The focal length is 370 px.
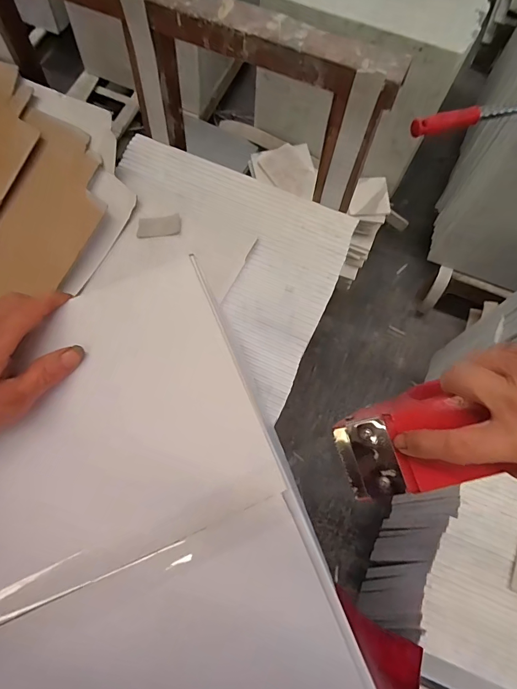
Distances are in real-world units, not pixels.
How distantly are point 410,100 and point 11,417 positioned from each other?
101.3 centimetres

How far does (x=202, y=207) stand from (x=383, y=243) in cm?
85.0

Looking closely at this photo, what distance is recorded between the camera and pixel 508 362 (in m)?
0.222

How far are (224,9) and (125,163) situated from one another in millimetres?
288

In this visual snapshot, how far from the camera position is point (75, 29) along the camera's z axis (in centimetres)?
116.2

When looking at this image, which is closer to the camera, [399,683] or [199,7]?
[199,7]

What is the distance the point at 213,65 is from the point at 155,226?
883 millimetres

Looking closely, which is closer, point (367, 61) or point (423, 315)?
point (367, 61)

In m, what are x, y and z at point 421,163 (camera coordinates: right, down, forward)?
(0.671, -0.746, 1.516)

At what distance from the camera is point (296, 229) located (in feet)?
2.158

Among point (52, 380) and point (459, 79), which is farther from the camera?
point (459, 79)

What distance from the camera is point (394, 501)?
890 millimetres

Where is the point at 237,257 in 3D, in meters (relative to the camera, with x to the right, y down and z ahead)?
(-0.036, -0.152, 0.639)

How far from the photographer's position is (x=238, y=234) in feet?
2.166

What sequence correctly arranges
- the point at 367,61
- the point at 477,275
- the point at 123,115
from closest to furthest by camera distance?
the point at 367,61 < the point at 477,275 < the point at 123,115

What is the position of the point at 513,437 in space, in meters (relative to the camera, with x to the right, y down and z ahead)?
(0.143, 0.052, 0.206)

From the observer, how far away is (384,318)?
1.237m

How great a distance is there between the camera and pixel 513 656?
2.000 feet

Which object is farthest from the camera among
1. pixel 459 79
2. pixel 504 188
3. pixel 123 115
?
pixel 459 79

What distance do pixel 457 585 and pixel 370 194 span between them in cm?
81.8

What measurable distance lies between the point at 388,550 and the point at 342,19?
1.154 metres

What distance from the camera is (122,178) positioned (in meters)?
0.646

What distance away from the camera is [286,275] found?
2.046 feet
